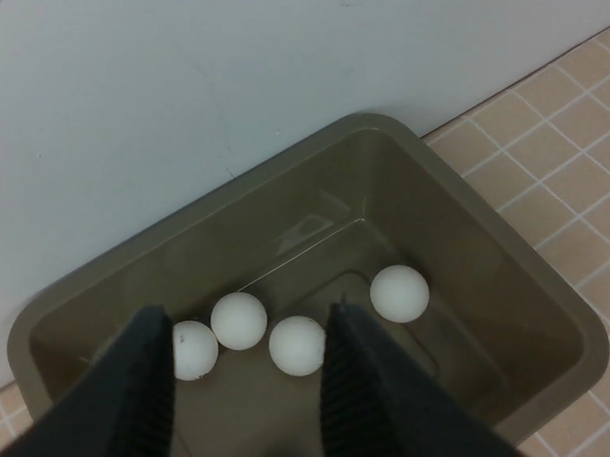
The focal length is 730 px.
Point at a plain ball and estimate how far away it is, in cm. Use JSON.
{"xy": [237, 314], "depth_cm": 50.4}
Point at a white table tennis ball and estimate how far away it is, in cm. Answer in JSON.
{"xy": [399, 284], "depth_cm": 50.8}
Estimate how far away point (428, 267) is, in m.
0.539
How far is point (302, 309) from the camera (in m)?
0.542
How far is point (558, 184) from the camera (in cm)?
58.0
